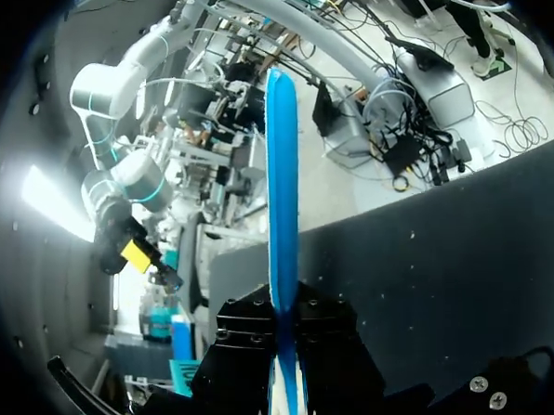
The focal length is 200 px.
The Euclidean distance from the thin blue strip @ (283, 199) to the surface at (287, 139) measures 2 cm.
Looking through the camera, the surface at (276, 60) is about 84 cm away.
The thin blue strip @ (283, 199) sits 7 cm from the camera.
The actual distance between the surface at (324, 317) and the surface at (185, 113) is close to 239 cm.
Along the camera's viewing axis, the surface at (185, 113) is 189 cm out.
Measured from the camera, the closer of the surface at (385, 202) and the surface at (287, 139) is the surface at (287, 139).
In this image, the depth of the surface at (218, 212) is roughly 324 cm.
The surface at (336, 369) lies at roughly 5 cm from the camera.
